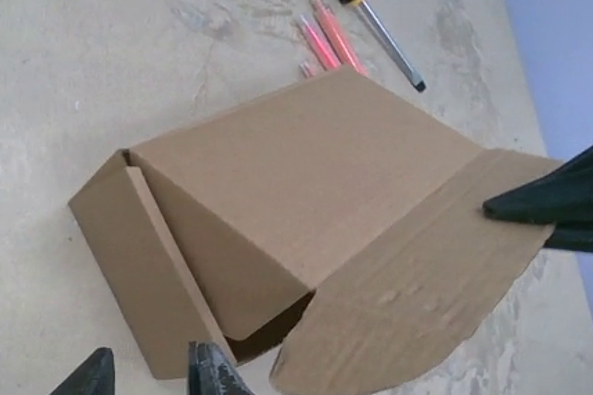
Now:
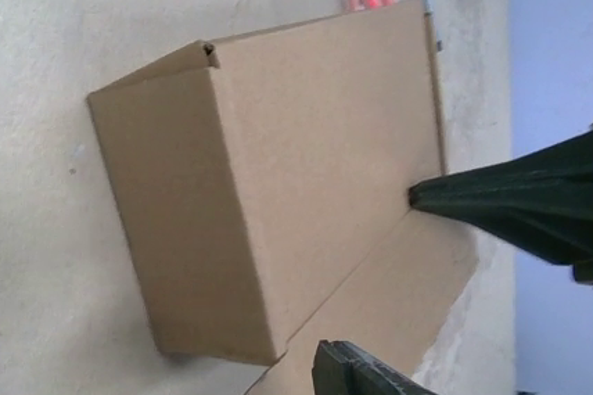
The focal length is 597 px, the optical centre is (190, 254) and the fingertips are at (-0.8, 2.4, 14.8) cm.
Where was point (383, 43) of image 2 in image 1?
[313, 102]
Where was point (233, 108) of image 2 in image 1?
[151, 191]
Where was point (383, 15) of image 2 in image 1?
[311, 86]
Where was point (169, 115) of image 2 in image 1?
[113, 201]
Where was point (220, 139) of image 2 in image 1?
[146, 213]
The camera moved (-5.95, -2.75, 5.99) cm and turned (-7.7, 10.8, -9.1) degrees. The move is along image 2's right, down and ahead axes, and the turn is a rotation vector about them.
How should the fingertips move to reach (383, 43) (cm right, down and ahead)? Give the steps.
Same point in image 1: (313, 102)
Lens distortion: small
Corrected for the turn = (313, 102) rotated by (7.7, -10.8, 9.1) degrees = (231, 31)
Parallax in x = 231 - 383 = -152 px
Pixels from centre = 231 - 190 = 41 px
Depth = (focal length * move right - pixels from centre * move ahead) / parallax = (597 * (-5.95) - 41 * 5.99) / (-152) = (-3552.15 - 245.59) / (-152) = -3797.74 / (-152) = 25.0 cm
Right of the camera = (x - centre x) * depth / focal length = (383 - 190) * 25.0 / 597 = 8.1 cm
Down from the camera = (y - centre y) * depth / focal length = (43 - 254) * 25.0 / 597 = -8.8 cm
From the fingertips = (right, down, depth) - fingertips = (8.1, -8.8, 25.0) - (-0.8, 2.4, 14.8) = (8.9, -11.2, 10.2) cm
Between the fingers? no
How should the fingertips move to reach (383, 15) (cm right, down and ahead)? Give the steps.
Same point in image 1: (311, 86)
Lens distortion: small
Corrected for the turn = (311, 86) rotated by (7.7, -10.8, 9.1) degrees = (232, 14)
Parallax in x = 232 - 383 = -151 px
Pixels from centre = 232 - 190 = 42 px
Depth = (focal length * move right - pixels from centre * move ahead) / parallax = (597 * (-5.95) - 42 * 5.99) / (-151) = (-3552.15 - 251.58) / (-151) = -3803.73 / (-151) = 25.2 cm
Right of the camera = (x - centre x) * depth / focal length = (383 - 190) * 25.2 / 597 = 8.1 cm
Down from the camera = (y - centre y) * depth / focal length = (15 - 254) * 25.2 / 597 = -10.1 cm
From the fingertips = (right, down, depth) - fingertips = (8.1, -10.1, 25.2) - (-0.8, 2.4, 14.8) = (8.9, -12.5, 10.4) cm
Between the fingers? no
